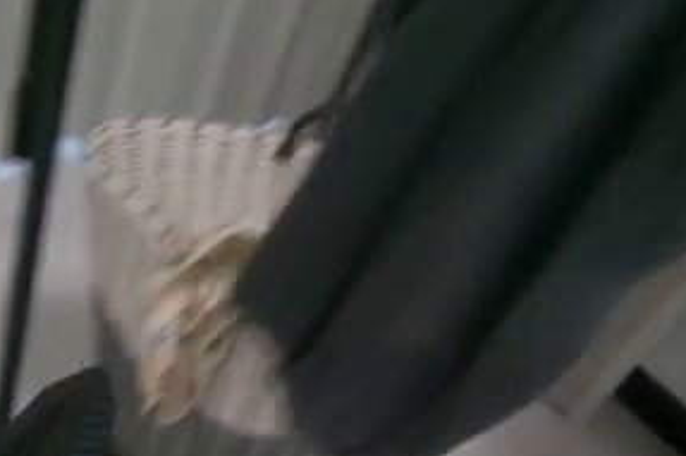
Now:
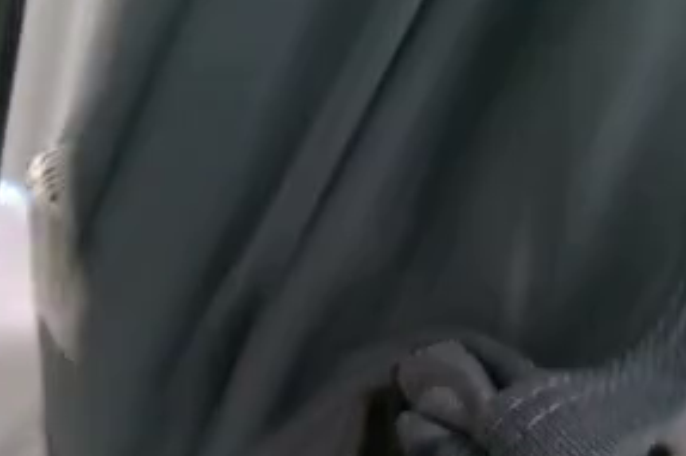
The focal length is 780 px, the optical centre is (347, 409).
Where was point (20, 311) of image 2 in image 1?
[78, 266]
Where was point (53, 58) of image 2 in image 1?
[118, 16]
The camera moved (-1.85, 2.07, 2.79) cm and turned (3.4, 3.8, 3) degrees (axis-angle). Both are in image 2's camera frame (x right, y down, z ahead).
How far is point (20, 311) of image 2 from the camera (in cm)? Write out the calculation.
Same point in image 1: (78, 266)
Lens distortion: small
With the camera's turn undone = (78, 266) rotated by (-3.4, -3.8, -3) degrees = (15, 326)
Shift in y = 326 - 311 = 15 px
Pixels from centre = 326 - 409 = -83 px
Depth = (focal length × move down - pixels from centre × move ahead) / shift = (780 × 2.07 - (-83) × 2.79) / 15 = (1614.6 - (-231.57)) / 15 = 1846.17 / 15 = 123.1 cm
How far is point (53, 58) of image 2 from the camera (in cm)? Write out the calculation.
Same point in image 1: (118, 16)
Lens distortion: small
With the camera's turn undone = (118, 16) rotated by (-3.4, -3.8, -3) degrees = (49, 78)
Shift in y = 78 - 58 = 20 px
Pixels from centre = 78 - 409 = -331 px
Depth = (focal length × move down - pixels from centre × move ahead) / shift = (780 × 2.07 - (-331) × 2.79) / 20 = (1614.6 - (-923.49)) / 20 = 2538.09 / 20 = 126.9 cm
